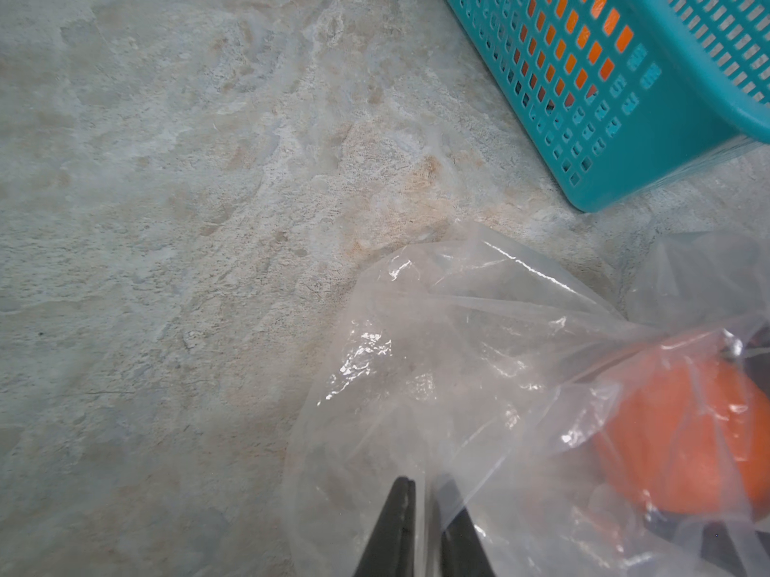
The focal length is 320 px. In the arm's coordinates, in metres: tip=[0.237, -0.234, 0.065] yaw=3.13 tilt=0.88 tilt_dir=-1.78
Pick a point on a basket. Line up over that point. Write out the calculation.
Basket: pixel (646, 89)
Where the gripper would land: (396, 471)
Gap right in the picture ≈ 0.095 m
Gap up in the picture ≈ 0.149 m
Picture right, in the arm's axes = (cos(yaw), sin(yaw)) = (cos(3.13), sin(3.13)) = (-1.000, 0.012)
Picture up, in the arm's axes = (-sin(yaw), cos(yaw)) = (-0.012, -1.000)
Move = gap right × picture right + gap up × picture up = 0.095 × (-1.000, 0.012) + 0.149 × (-0.012, -1.000) = (-0.097, -0.148) m
Target = tip + move = (0.237, -0.234) + (-0.097, -0.148) = (0.140, -0.382) m
Distance to move = √((-0.097)² + (-0.148)²) = 0.177 m
Lined up already (within 0.02 m)? 0.177 ≥ 0.02, so no
